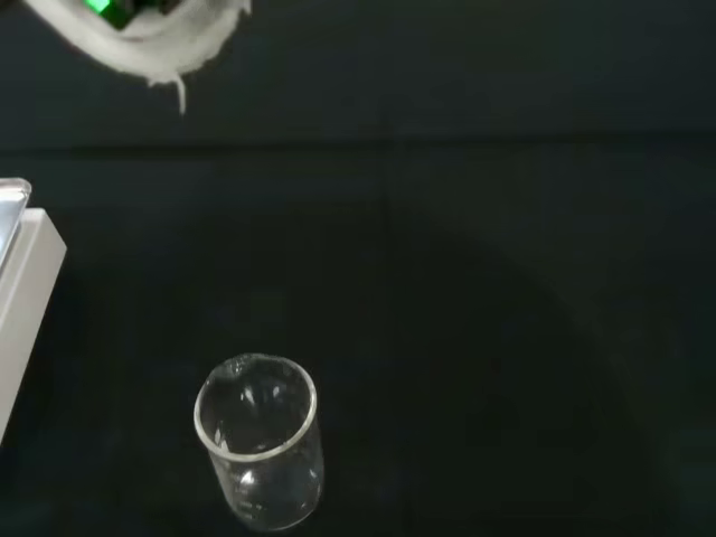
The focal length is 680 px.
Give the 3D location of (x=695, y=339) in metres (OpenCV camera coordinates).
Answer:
(0.252, 0.053, 0.522)

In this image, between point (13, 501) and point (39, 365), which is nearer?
point (13, 501)

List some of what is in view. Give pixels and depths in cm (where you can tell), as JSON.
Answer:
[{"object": "beaker", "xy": [260, 442]}, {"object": "scale", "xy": [22, 303], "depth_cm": 50.8}]

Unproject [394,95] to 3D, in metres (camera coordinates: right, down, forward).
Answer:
(0.035, -0.182, 0.715)

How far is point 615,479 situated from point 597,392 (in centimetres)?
6.5

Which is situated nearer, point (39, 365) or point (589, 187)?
point (39, 365)

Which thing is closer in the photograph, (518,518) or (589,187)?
(518,518)

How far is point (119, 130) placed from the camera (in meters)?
0.686

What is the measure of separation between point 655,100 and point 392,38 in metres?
0.289

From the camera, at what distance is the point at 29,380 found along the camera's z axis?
507mm

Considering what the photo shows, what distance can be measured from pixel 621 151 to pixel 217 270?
0.394m

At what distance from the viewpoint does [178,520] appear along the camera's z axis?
0.441 m

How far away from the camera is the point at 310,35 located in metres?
0.787

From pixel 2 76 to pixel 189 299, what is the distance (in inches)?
15.45

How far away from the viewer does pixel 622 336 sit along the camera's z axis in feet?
1.719

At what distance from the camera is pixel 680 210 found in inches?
23.83

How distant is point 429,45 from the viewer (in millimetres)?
771

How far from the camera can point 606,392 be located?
0.495 m
